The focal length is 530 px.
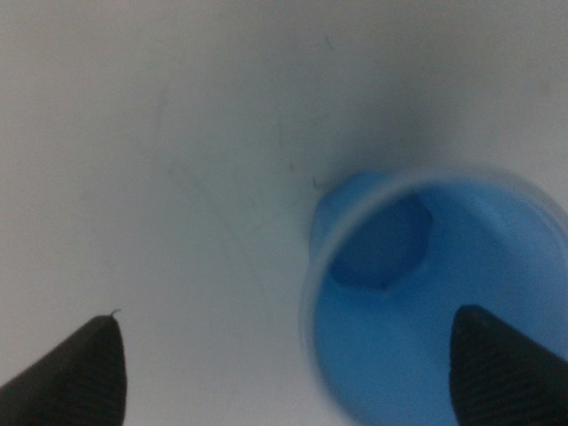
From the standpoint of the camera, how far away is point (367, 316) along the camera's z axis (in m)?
0.199

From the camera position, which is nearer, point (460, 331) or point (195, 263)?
point (460, 331)

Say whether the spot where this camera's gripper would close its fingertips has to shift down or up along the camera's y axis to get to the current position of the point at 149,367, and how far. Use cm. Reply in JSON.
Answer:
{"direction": "down", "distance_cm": 3.0}

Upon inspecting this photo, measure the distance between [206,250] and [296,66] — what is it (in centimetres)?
7.3

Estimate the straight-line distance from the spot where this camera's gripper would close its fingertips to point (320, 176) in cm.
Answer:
8.5

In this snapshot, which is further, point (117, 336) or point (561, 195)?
point (561, 195)

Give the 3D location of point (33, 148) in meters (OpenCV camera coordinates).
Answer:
(-0.086, -0.022, 0.183)

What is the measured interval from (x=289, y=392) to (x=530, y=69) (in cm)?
14.9

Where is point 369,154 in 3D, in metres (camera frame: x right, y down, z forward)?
(0.031, -0.021, 0.191)

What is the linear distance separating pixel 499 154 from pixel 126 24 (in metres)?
0.137

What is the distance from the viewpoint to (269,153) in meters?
0.189

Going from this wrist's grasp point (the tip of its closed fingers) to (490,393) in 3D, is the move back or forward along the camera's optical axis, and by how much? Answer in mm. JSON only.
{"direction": "back", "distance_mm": 20}

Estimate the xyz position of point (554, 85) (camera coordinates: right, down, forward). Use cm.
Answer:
(9.5, -4.5, 19.0)

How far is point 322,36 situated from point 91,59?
0.077 m

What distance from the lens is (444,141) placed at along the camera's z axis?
0.630ft

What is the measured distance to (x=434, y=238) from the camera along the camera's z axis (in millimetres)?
198

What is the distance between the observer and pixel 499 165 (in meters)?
0.196

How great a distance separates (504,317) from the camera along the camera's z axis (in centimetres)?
18.3

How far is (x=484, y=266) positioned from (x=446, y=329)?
1.00 inches

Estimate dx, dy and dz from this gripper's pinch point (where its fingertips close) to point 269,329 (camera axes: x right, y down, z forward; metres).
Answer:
(-0.008, 0.015, 0.086)

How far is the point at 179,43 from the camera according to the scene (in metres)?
0.179

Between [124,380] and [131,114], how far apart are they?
97 millimetres

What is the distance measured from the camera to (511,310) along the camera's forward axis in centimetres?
18.5

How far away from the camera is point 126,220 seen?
0.190m
